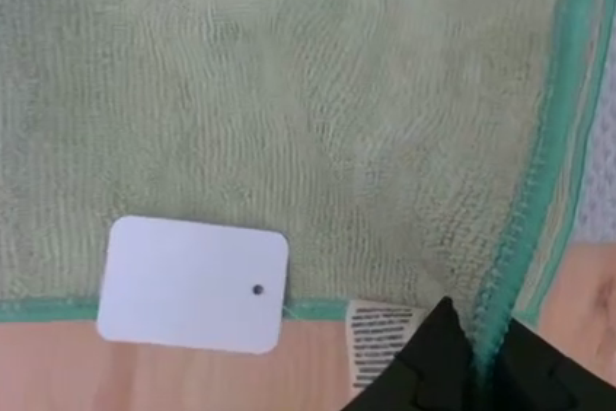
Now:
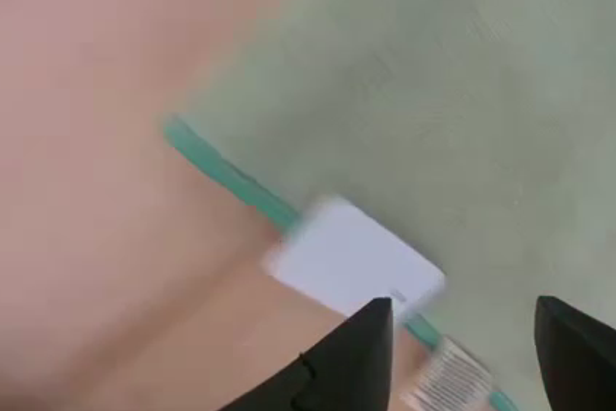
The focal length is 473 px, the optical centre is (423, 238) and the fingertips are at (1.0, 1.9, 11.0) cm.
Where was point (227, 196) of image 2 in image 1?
[34, 325]
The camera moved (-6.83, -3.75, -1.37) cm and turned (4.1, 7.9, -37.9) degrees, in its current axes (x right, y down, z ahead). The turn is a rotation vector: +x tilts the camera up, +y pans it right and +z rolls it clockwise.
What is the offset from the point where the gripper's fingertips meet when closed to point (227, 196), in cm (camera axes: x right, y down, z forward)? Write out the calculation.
In image 1: (34, 325)
Lens distortion: small
Without the rotation = (34, 325) rotated by (-4.1, -7.9, 37.9) degrees = (-62, 56)
Shift in x = -62 − 227 = -289 px
Pixels from centre = -62 − 423 = -485 px
Depth = (focal length × move right − pixels from centre × move ahead) ÷ shift = (473 × (-6.83) − (-485) × (-1.37)) ÷ (-289) = (-3230.59 − 664.45) ÷ (-289) = -3895.04 ÷ (-289) = 13.5 cm
Right of the camera = (x − centre x) × depth ÷ focal length = (227 − 423) × 13.5 ÷ 473 = -5.6 cm
Down from the camera = (y − centre y) × depth ÷ focal length = (196 − 238) × 13.5 ÷ 473 = -1.2 cm
From the fingertips = (right, down, depth) − fingertips = (-5.6, -1.2, 13.5) − (1.0, 1.9, 11.0) = (-6.6, -3.1, 2.5) cm
Would closing now pinch that exact spot? no
